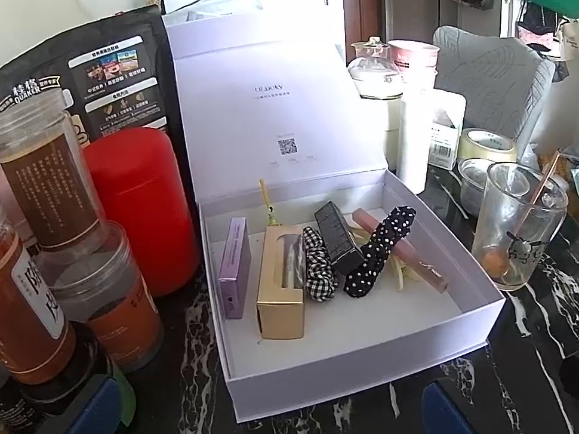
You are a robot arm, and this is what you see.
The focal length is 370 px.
The gold box seen at (281,310) is roughly 36 mm across.
Looking through the camera, the red canister seen at (132,165) is about 274 mm away.
The camera's distance to the gold box seen at (281,310) comes out to 283 mm.
